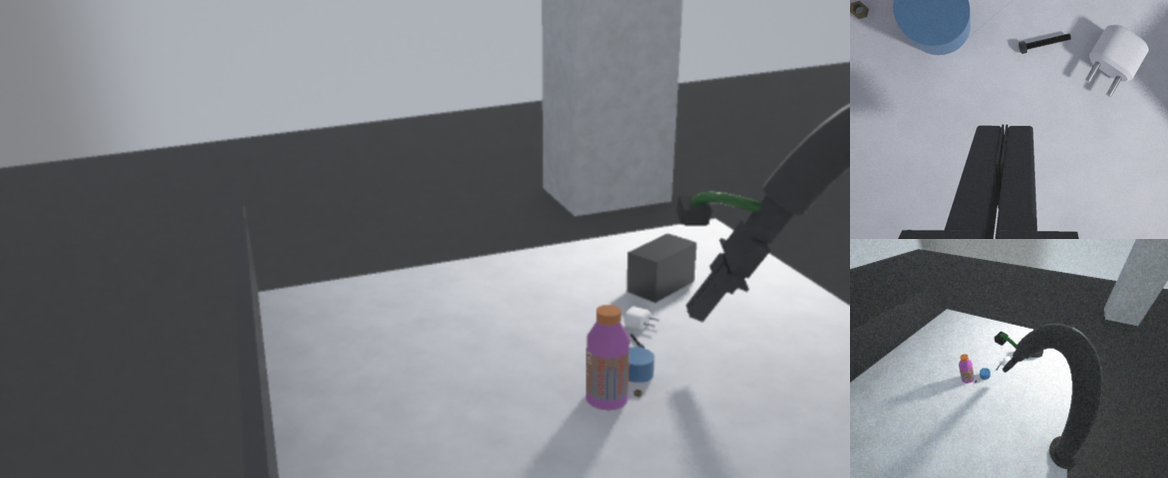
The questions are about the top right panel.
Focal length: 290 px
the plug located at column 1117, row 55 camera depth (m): 0.195
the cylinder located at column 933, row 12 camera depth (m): 0.177
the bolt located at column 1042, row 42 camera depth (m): 0.207
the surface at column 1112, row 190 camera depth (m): 0.220
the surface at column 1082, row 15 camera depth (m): 0.216
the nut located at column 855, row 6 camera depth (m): 0.195
